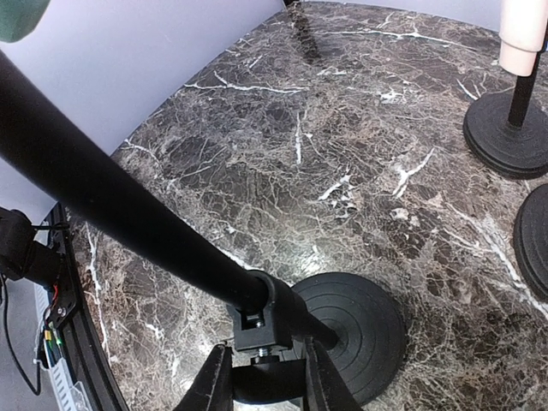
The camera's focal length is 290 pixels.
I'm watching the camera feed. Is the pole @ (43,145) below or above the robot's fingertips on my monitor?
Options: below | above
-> above
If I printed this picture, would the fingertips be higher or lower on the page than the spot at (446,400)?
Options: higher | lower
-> higher
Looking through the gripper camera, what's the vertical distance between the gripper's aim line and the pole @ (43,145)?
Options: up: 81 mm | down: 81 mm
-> up: 81 mm
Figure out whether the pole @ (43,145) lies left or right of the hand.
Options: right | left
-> left
